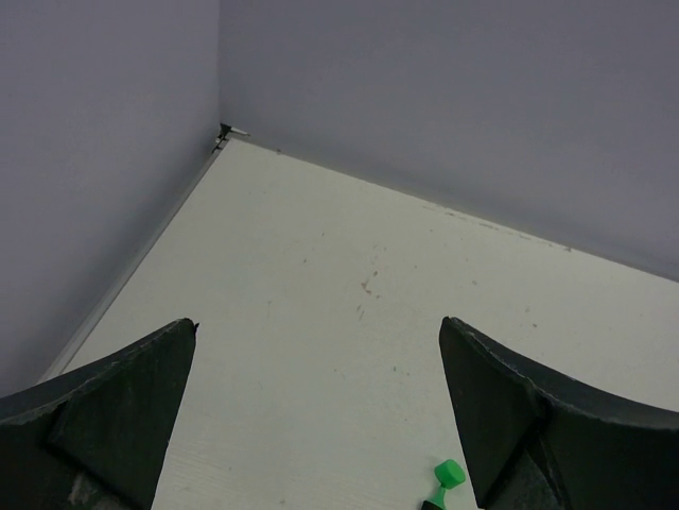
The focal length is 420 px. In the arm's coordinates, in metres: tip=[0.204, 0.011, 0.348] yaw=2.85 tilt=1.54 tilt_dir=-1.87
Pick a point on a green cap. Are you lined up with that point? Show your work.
Green cap: at (449, 473)
Where the gripper would land, going straight down: (266, 502)
Gap right in the image ~ 0.189 m
Gap up in the image ~ 0.028 m
Image right, in the arm's axes = (cos(yaw), sin(yaw)) = (cos(2.85), sin(2.85)) = (-0.958, 0.287)
Image up, in the arm's axes = (-sin(yaw), cos(yaw)) = (-0.287, -0.958)
Move = gap right * image right + gap up * image up = 0.189 * (-0.958, 0.287) + 0.028 * (-0.287, -0.958) = (-0.189, 0.027) m
Goal = tip + move = (0.204, 0.011) + (-0.189, 0.027) = (0.015, 0.038) m
Length of the move = sqrt((-0.189)**2 + 0.027**2) = 0.191 m
Lined up (within 0.02 m)? 0.191 >= 0.02, so no
